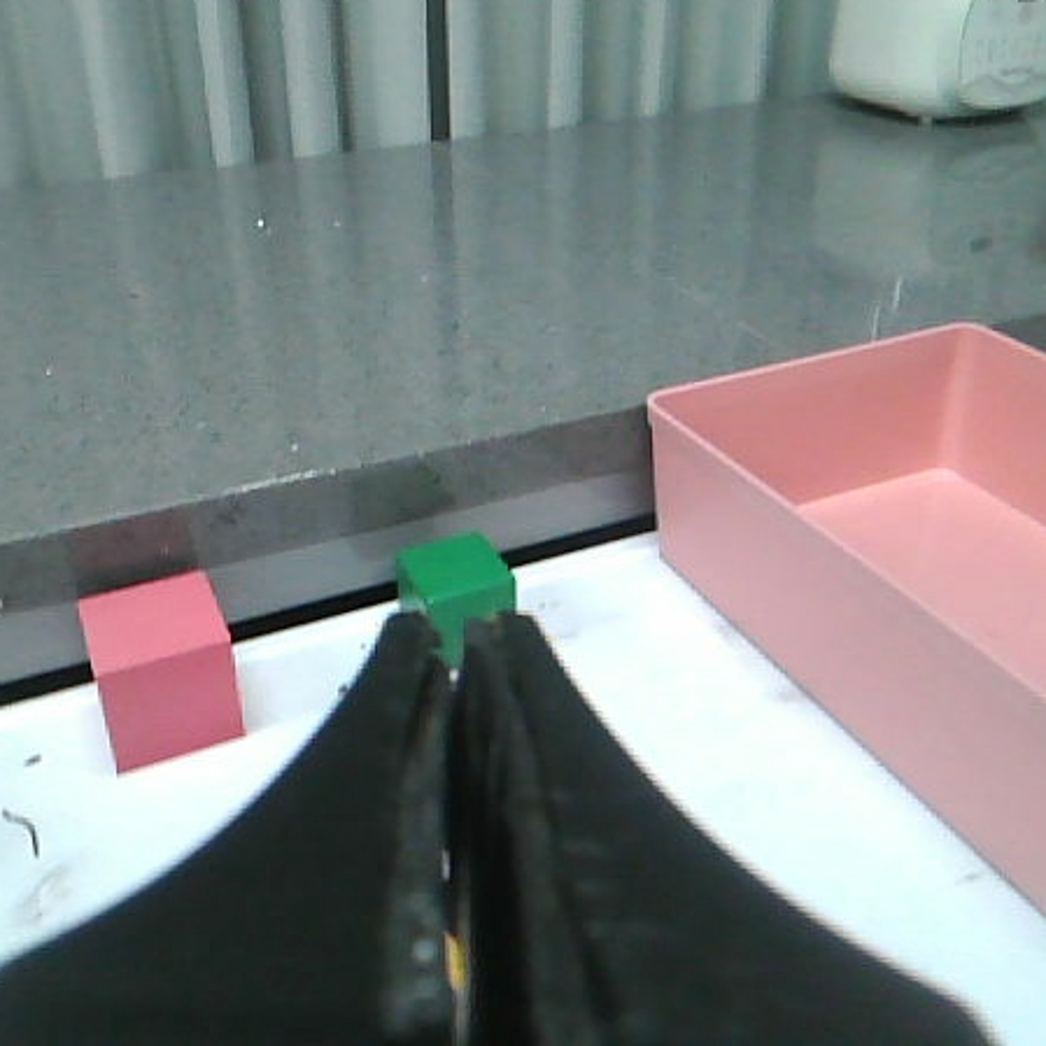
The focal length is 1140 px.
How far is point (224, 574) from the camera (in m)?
0.587
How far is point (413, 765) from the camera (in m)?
0.087
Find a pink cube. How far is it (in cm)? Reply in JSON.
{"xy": [157, 637], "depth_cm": 51.8}
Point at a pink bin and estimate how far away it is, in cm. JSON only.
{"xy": [960, 532], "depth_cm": 68.1}
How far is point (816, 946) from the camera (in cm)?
6.2
